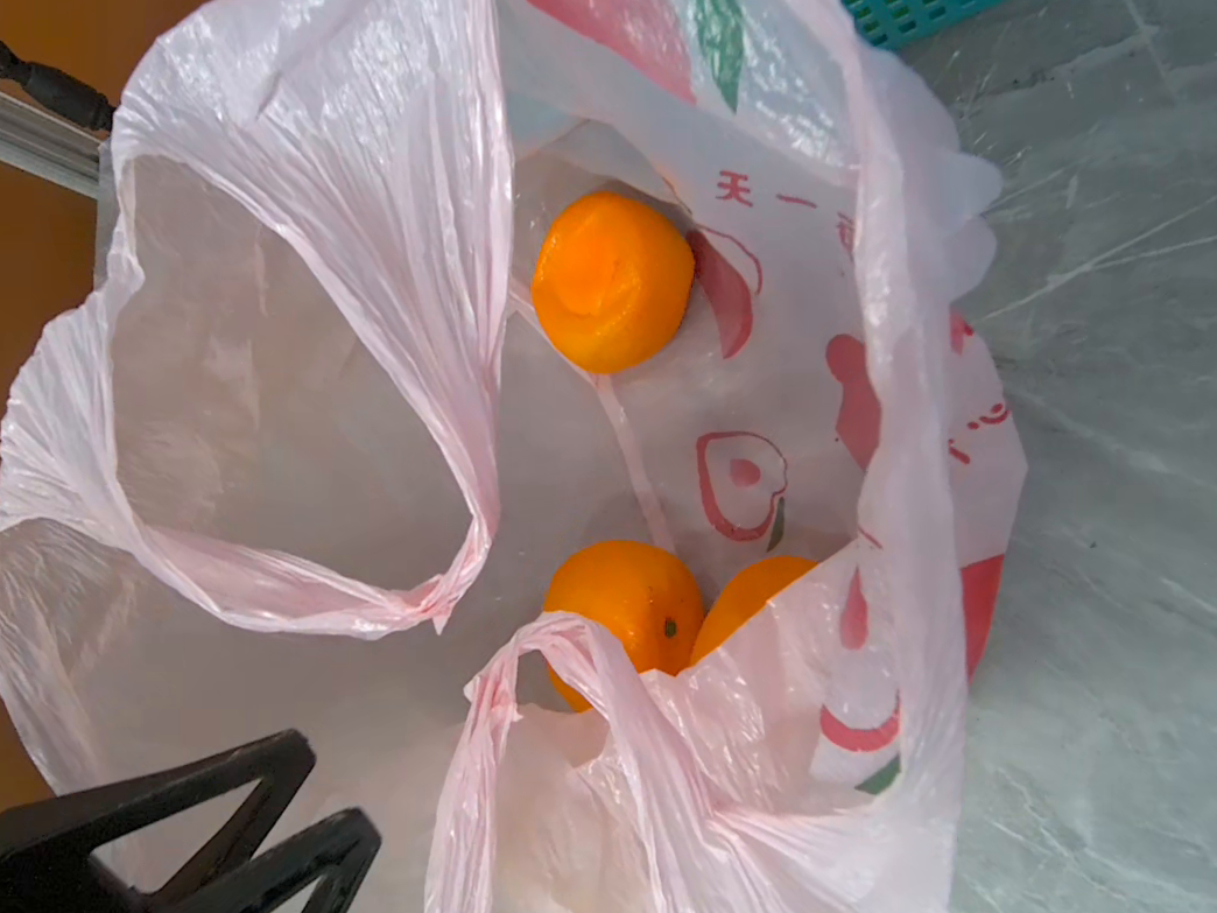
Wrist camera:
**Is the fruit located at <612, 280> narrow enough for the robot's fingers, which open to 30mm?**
No

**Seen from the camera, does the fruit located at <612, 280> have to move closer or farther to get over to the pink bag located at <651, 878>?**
closer

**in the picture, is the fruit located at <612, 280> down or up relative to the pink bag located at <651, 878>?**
up

